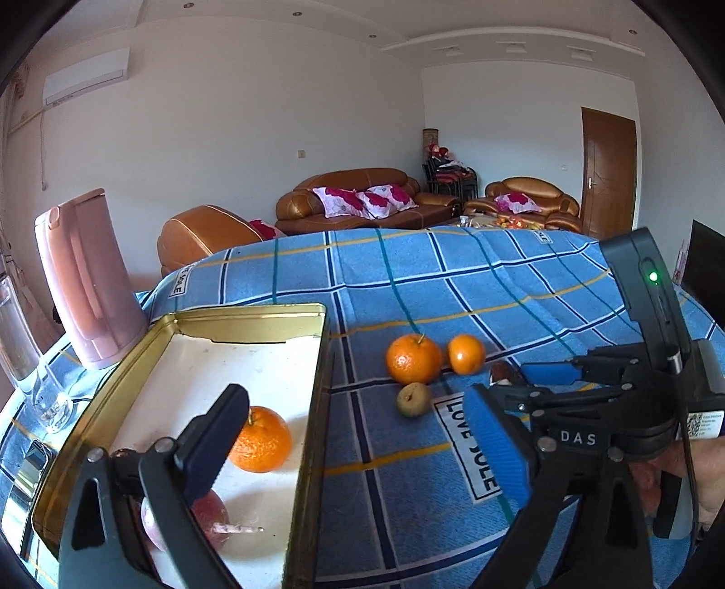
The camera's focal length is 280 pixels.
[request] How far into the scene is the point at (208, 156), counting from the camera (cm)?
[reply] 188.8 cm
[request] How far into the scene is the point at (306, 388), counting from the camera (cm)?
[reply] 22.4 cm
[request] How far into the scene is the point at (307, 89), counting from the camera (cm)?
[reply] 223.4 cm
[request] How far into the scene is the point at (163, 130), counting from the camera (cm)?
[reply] 149.1 cm
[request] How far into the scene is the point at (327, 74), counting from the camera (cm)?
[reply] 229.2 cm
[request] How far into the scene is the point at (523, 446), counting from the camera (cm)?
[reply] 6.5 cm
